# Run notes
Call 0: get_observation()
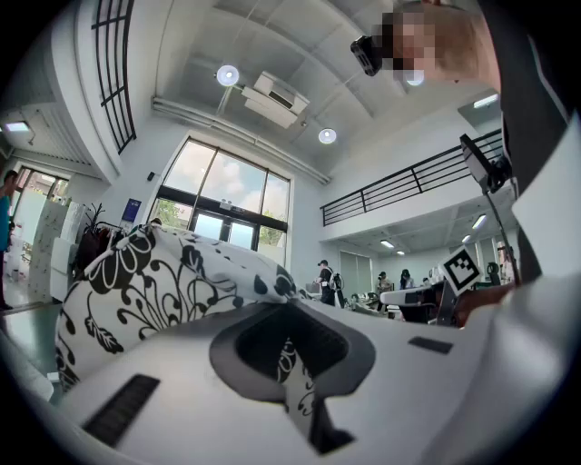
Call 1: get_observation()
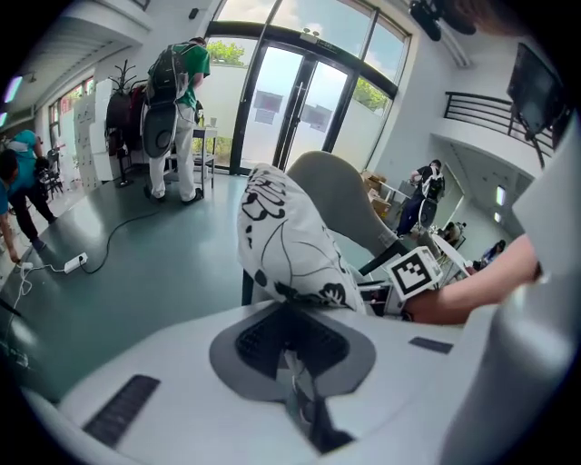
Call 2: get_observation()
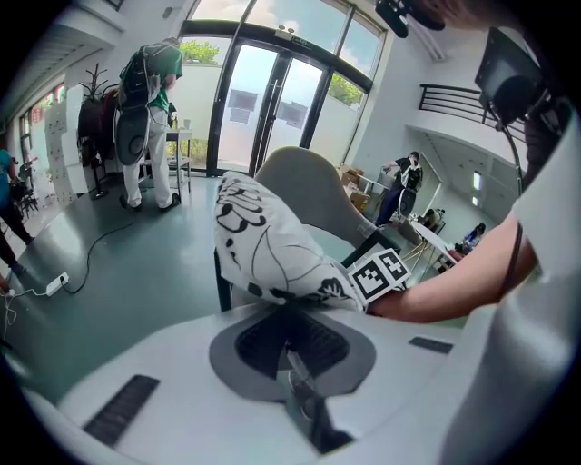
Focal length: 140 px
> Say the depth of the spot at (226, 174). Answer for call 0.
roughly 3.45 meters
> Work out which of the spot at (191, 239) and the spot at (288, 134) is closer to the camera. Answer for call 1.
the spot at (191, 239)
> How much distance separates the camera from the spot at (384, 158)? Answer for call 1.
roughly 2.14 meters
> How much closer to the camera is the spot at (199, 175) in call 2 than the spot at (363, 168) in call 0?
1.85 meters
